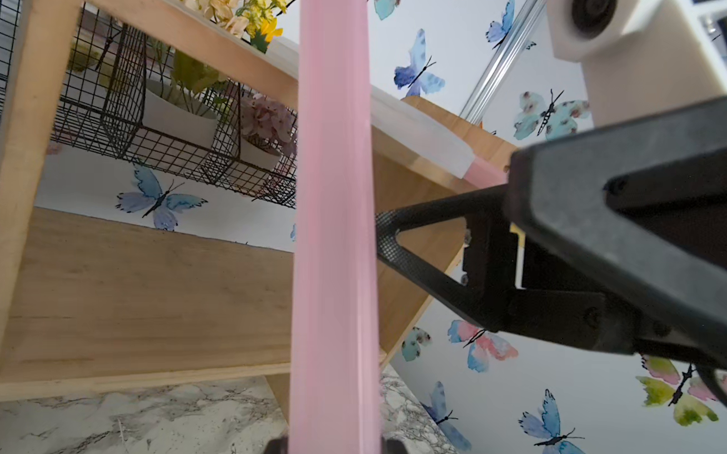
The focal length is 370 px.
<question>Calculate the distance from the surface at 431,376 to the surface at 710,413.
(A) 463 millimeters
(B) 773 millimeters</question>
<answer>A</answer>
<question>At what distance from the camera does the surface at 186,39 appear?
(A) 169 millimeters
(B) 573 millimeters
(C) 1054 millimeters
(D) 311 millimeters</question>
<answer>A</answer>
<question>Along the viewing direction, how far away is the surface at 53,336?
(A) 232 millimeters
(B) 360 millimeters</question>
<answer>A</answer>
<question>How far is the surface at 403,45 to the surface at 186,39?
(A) 640 millimeters
(B) 1255 millimeters</question>
<answer>A</answer>
<question>Estimate how far from the lens the surface at 431,376 is.
(A) 1232 millimeters
(B) 878 millimeters</question>
<answer>B</answer>
<question>which one closer to camera, the surface at 403,45 or the surface at 415,216?
(A) the surface at 403,45
(B) the surface at 415,216</question>
<answer>B</answer>
<question>What depth would a depth sensor at the camera report for the surface at 519,60?
(A) 861 millimeters
(B) 1243 millimeters
(C) 1795 millimeters</question>
<answer>A</answer>
<question>Is the surface at 710,413 out past 300 millimeters from the camera?
(A) Yes
(B) No</question>
<answer>A</answer>
